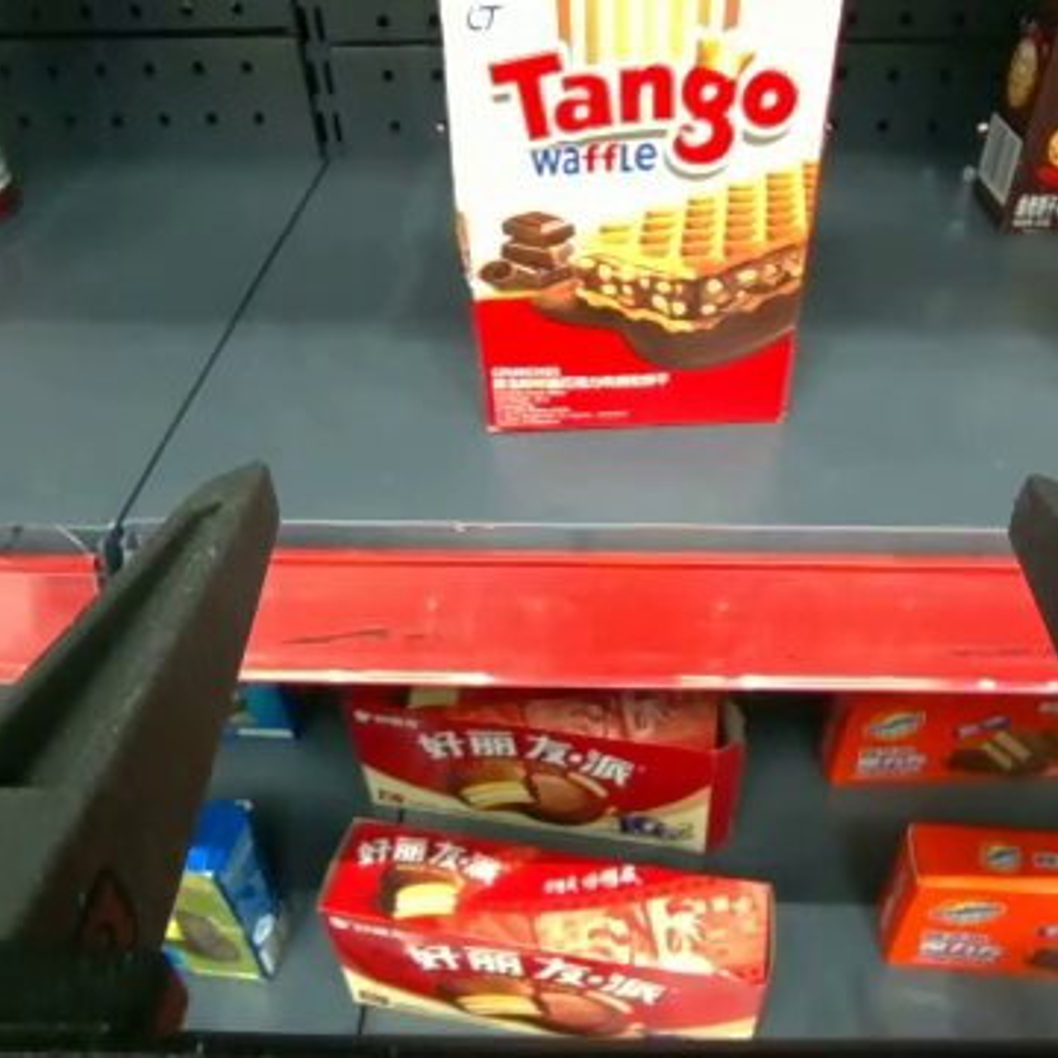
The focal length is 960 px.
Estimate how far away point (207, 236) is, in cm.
43.7
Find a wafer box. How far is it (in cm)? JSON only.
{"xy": [1015, 900], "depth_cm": 54.7}
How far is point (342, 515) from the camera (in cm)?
30.1
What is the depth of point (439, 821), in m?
0.68
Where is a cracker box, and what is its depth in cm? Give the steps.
Position in the image: (492, 936)
Endpoints: (320, 907), (767, 977)
Size in the image = sqrt((767 - 320)^2 + (977 - 907)^2) = 452 px
Actual size ≈ 24.4 cm
Distance = focal length * actual size / size in the image = 960 * 24.4 / 452 = 51.8 cm
